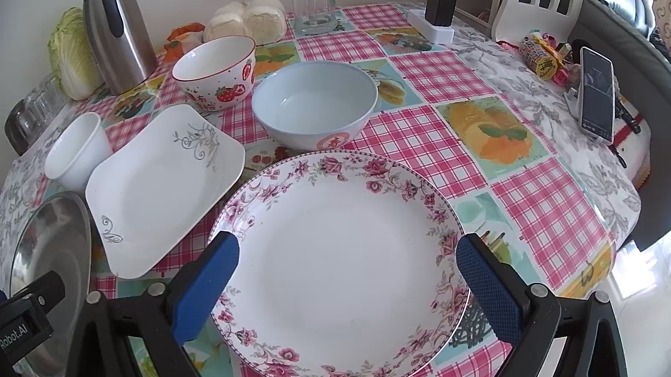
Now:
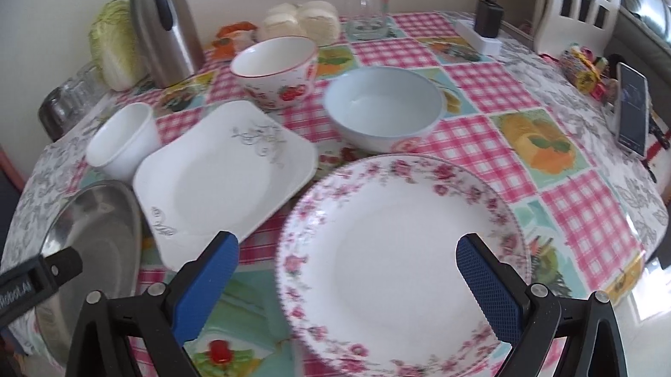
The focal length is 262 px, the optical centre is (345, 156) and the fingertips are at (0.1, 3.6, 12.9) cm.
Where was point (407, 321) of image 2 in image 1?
[339, 325]
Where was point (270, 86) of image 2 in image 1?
[208, 88]
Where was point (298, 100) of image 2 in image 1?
[238, 100]
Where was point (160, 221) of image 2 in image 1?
[109, 229]
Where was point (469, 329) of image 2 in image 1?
[406, 335]
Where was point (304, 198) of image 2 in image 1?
[232, 201]
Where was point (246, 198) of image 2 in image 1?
[183, 202]
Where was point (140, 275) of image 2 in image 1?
[94, 283]
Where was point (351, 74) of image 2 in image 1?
[282, 72]
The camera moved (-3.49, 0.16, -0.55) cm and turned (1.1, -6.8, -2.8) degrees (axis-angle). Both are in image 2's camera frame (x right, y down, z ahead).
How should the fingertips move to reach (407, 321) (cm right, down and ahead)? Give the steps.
In image 1: (339, 325)
Lens distortion: too large to triangulate
Estimated depth ≈ 15.0 cm
Right of the camera ≈ 4.2 cm
Down from the camera ≈ 11.2 cm
Offset = (right, down, depth) − fingertips = (4.2, 11.2, 15.0) − (0.1, 3.6, 12.9) = (4.1, 7.6, 2.1) cm
Is that point where the fingertips would close? no
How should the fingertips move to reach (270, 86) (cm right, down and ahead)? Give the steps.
In image 1: (208, 88)
Lens distortion: too large to triangulate
Estimated depth ≈ 28.0 cm
Right of the camera ≈ -8.5 cm
Down from the camera ≈ -8.0 cm
Offset = (right, down, depth) − fingertips = (-8.5, -8.0, 28.0) − (0.1, 3.6, 12.9) = (-8.6, -11.6, 15.1) cm
Is that point where the fingertips would close? no
